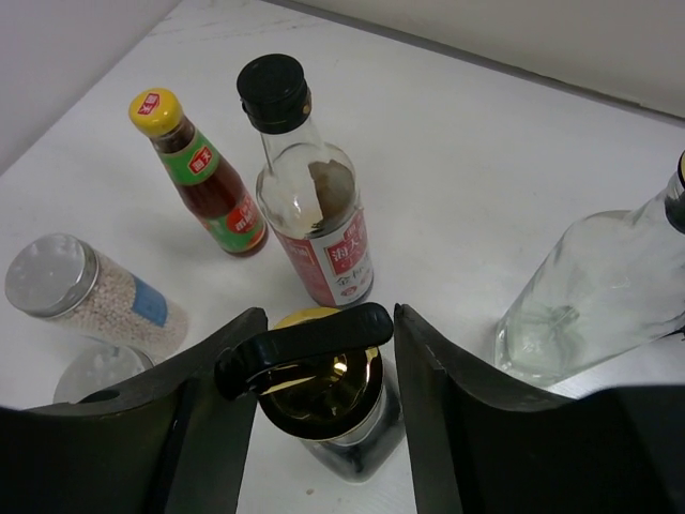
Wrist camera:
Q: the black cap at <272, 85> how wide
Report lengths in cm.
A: 3.0
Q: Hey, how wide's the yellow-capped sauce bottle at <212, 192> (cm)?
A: 4.4
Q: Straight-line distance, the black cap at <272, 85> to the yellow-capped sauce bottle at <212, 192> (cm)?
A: 16.8
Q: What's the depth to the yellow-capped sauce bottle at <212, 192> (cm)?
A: 33.6
